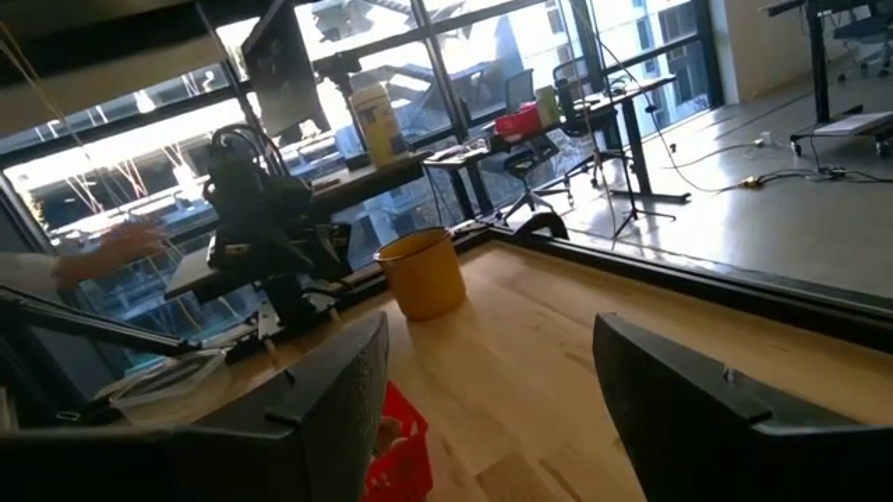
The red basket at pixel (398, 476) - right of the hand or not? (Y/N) N
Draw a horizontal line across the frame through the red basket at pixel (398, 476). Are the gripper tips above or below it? above
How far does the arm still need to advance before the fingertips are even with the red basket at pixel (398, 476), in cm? ~14.0 cm
